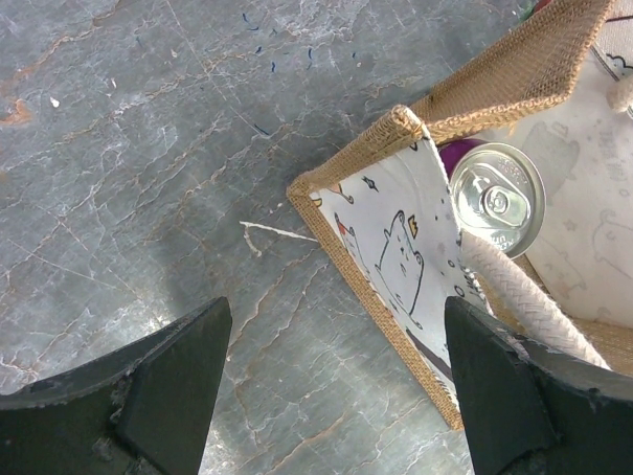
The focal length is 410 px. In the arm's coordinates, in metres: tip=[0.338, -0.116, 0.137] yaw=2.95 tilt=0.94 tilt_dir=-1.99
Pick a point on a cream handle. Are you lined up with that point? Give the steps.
Cream handle: pixel (502, 283)
Spot straight below the gripper: (280, 285)
Offset right in the picture ~ 0.035 m
Offset up in the picture ~ 0.010 m
Picture right, in the arm's axes = (cos(yaw), sin(yaw)) = (cos(2.95), sin(2.95)) = (-0.982, 0.190)
Picture up, in the arm's axes = (-sin(yaw), cos(yaw)) = (-0.190, -0.982)
Move = offset right * picture right + offset up * picture up = 0.035 * (-0.982, 0.190) + 0.010 * (-0.190, -0.982) = (-0.036, -0.003) m
Goal = tip + move = (0.338, -0.116) + (-0.036, -0.003) = (0.302, -0.119) m
Length of the move = sqrt((-0.036)**2 + (-0.003)**2) = 0.036 m
Lined up (within 0.02 m)? 0.036 >= 0.02, so no
